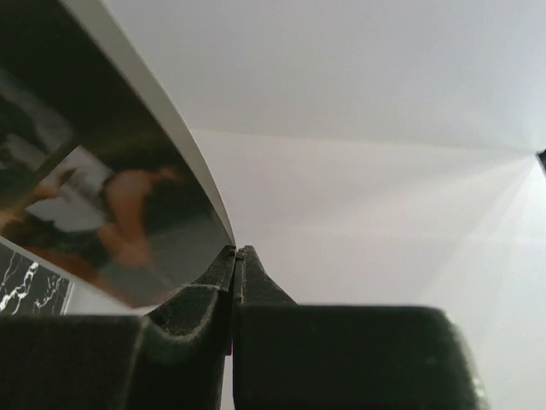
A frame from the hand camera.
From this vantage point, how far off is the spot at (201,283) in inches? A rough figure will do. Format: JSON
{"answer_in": 4}
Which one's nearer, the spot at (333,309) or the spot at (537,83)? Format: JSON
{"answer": "spot at (333,309)"}
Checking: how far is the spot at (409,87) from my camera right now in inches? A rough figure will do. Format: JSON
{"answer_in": 29}
